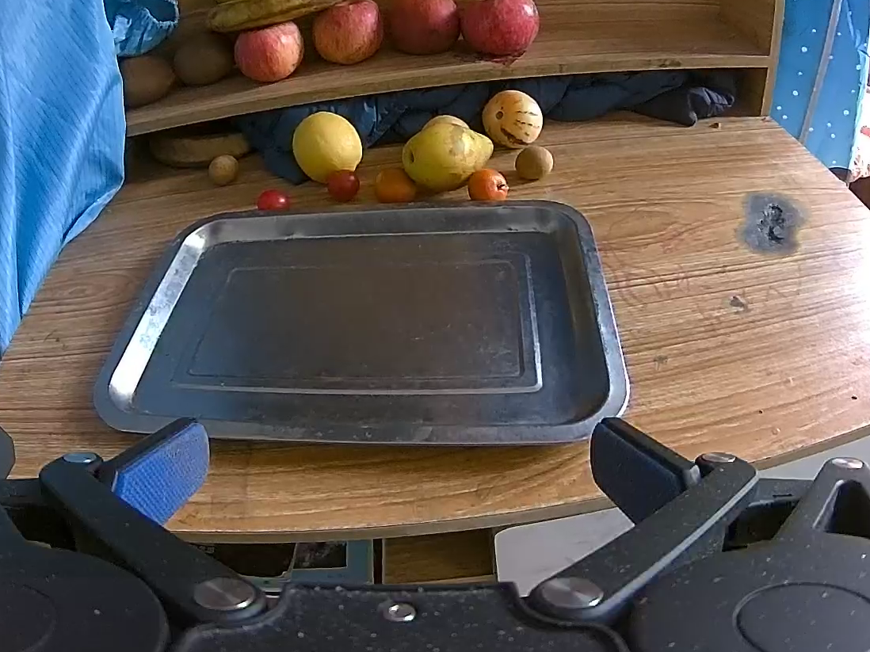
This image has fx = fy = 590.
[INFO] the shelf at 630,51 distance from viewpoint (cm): 48.5
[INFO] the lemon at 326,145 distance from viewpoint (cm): 45.5
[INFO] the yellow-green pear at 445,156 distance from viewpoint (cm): 41.7
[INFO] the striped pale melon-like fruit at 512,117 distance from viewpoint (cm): 47.2
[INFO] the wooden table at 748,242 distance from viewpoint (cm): 36.9
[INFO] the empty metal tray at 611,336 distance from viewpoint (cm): 30.8
